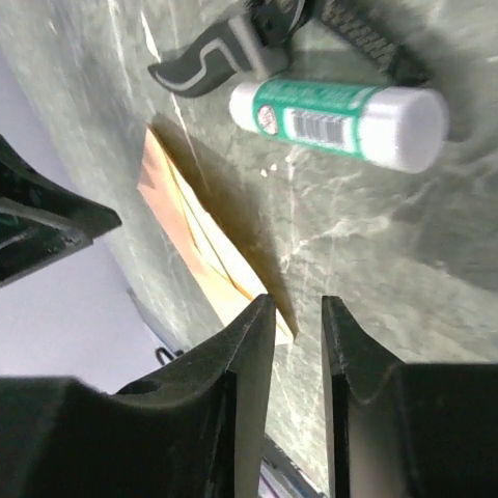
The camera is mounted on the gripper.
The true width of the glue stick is 1.8 cm.
